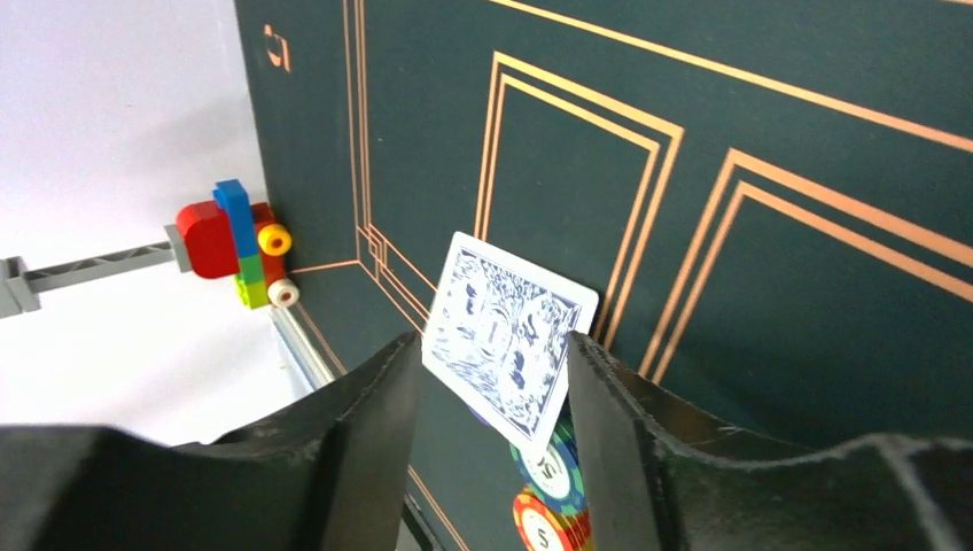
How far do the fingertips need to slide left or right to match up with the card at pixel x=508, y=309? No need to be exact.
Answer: Approximately 7 millimeters right.
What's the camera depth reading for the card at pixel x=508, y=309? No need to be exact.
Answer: Estimated at 195 millimeters.
